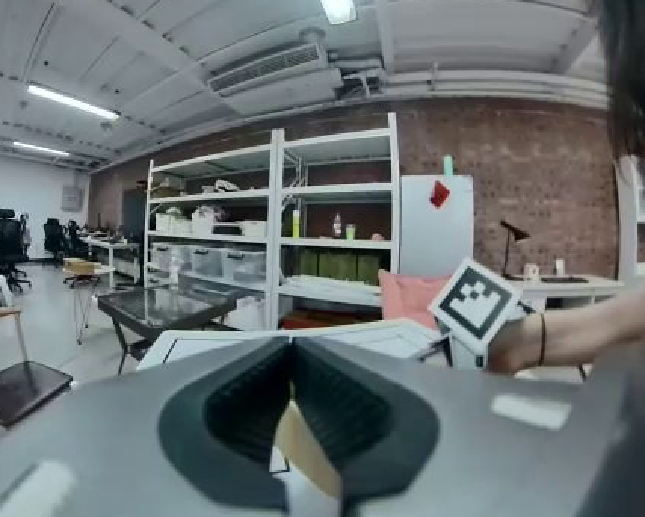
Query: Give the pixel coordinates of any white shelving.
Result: [275, 222]
